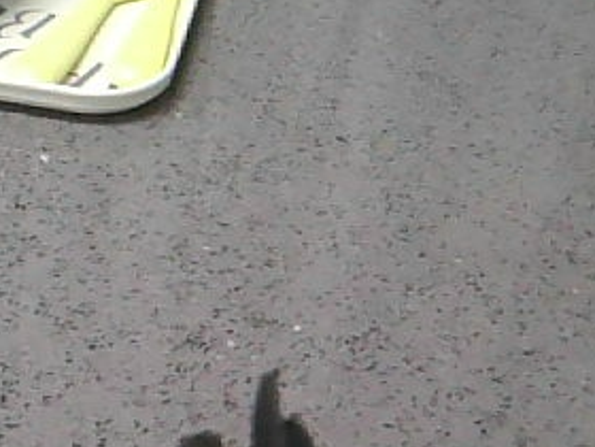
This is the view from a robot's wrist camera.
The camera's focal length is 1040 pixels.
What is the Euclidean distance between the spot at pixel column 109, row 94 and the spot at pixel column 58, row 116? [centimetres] 2.4 cm
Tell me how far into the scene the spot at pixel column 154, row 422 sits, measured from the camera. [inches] 11.3 in
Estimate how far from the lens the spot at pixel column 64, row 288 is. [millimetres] 325 mm
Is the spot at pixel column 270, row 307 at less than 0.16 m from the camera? No
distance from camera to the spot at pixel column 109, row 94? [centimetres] 39.6 cm
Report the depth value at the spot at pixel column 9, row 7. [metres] 0.469 m
